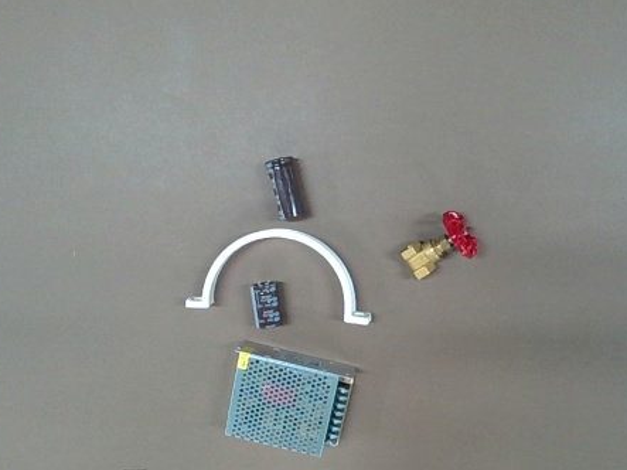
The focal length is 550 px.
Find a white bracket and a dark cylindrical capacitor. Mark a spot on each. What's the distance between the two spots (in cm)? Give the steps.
White bracket: pixel (355, 317), depth ≈ 57.8 cm
Dark cylindrical capacitor: pixel (282, 169), depth ≈ 55.3 cm
Difference across the image ≈ 16.8 cm
Depth difference = 57.8 - 55.3 = 2.5 cm
Total distance = sqrt(difference across the image^2 + depth difference^2) = sqrt(16.8^2 + 2.5^2) = 17.0 cm
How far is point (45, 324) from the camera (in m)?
0.63
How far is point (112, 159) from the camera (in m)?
0.58
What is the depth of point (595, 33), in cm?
52.8
